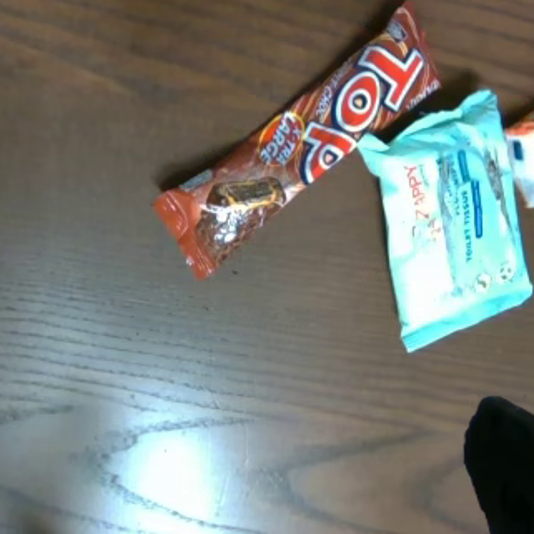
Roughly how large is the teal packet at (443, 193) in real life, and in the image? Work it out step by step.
True size ~ 12.1 cm
Edge pixels: (426, 117), (473, 325)
Apparent size = sqrt((473 - 426)**2 + (325 - 117)**2) = 213 px
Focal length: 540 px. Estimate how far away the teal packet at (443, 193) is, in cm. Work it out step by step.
Distance = focal length * true size / apparent size = 540 * 12.1 / 213 = 30.7 cm
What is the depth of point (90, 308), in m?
0.31
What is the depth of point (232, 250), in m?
0.29
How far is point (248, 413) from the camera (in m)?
0.33
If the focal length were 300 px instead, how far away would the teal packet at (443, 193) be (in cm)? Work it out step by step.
Distance = focal length * true size / apparent size = 300 * 12.1 / 213 = 17.0 cm
